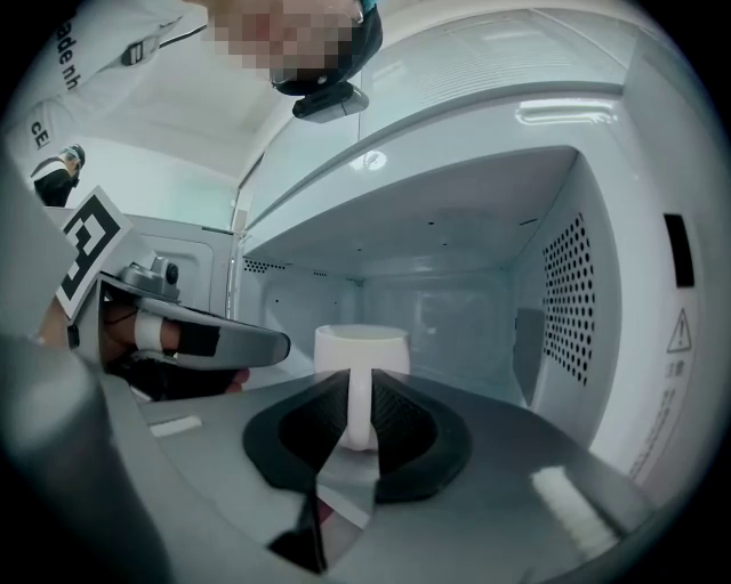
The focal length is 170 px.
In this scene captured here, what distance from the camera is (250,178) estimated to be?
77.65 inches

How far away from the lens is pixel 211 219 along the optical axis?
189.2 centimetres
